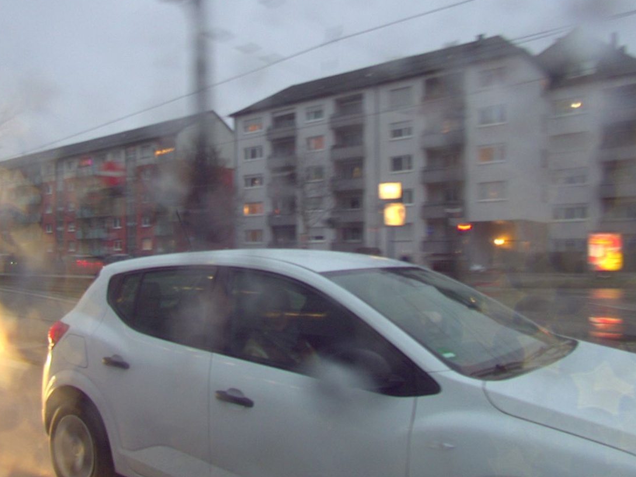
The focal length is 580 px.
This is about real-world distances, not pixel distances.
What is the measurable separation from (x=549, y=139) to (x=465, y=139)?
810 centimetres

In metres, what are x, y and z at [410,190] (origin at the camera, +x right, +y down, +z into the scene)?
(7.12, -3.64, 47.34)

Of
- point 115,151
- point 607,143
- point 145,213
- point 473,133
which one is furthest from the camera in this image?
point 115,151

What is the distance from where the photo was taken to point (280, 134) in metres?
53.8

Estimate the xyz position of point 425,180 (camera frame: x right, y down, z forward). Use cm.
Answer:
(796, -427, 4586)

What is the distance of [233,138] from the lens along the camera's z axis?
7008 cm

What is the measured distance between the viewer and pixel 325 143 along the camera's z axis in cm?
5167

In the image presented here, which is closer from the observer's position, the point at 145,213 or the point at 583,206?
the point at 145,213

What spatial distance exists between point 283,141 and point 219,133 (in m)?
16.4

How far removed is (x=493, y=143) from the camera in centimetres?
4370

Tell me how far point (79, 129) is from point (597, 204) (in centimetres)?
4293

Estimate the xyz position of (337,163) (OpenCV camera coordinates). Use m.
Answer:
(1.53, -6.34, 51.61)

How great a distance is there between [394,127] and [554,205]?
1358 cm

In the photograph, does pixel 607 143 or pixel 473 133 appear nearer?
pixel 473 133

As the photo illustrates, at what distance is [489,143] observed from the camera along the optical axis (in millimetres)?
43817

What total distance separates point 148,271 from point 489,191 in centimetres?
4276

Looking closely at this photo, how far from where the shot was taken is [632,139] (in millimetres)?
46522

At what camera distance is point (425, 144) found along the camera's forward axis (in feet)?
151

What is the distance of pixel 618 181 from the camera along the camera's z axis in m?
47.0

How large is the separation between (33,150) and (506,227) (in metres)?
43.8

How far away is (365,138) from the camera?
1947 inches

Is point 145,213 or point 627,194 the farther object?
point 627,194

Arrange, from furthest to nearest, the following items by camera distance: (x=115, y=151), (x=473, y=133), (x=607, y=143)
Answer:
1. (x=115, y=151)
2. (x=607, y=143)
3. (x=473, y=133)
